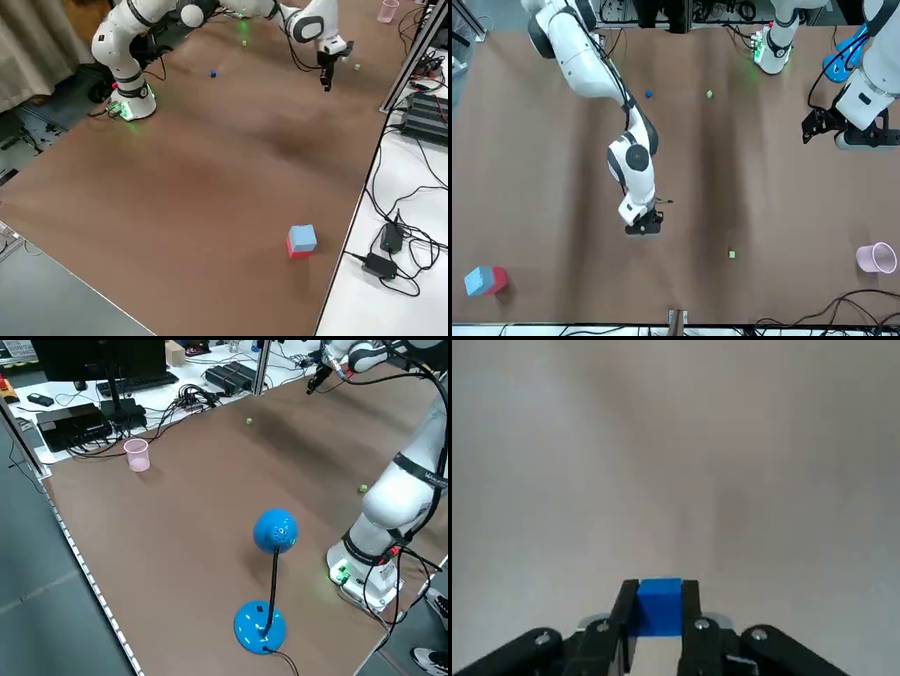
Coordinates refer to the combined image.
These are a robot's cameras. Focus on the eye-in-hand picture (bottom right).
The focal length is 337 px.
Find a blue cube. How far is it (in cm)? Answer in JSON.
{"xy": [659, 606], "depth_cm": 13.2}
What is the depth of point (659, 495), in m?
0.255
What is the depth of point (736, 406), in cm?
26.7
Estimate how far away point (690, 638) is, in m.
0.101
